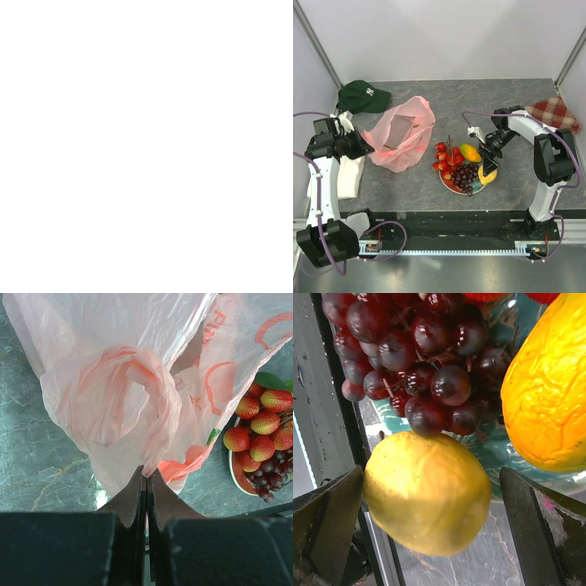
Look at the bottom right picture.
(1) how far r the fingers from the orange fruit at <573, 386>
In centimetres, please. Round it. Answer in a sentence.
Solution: From the end effector fingertips to the orange fruit at <573, 386> it is 9 cm.
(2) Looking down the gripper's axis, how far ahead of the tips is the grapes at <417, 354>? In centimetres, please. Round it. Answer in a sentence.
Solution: Measured along the approach axis, the fingertips are short of the grapes at <417, 354> by 4 cm.
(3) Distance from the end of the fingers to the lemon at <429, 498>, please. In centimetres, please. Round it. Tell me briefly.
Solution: Distance from the fingertips to the lemon at <429, 498>: 3 cm.
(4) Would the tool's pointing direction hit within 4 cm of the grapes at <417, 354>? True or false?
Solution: false
